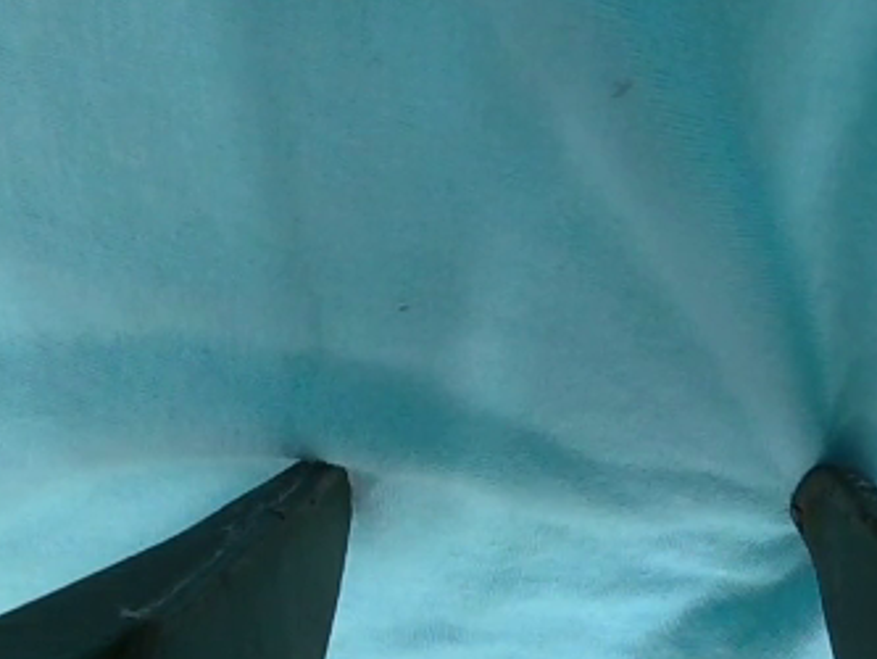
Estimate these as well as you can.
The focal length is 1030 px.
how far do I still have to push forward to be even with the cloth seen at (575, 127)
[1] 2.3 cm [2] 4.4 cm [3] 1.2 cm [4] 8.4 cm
3
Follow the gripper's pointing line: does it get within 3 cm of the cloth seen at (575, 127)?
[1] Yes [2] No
2
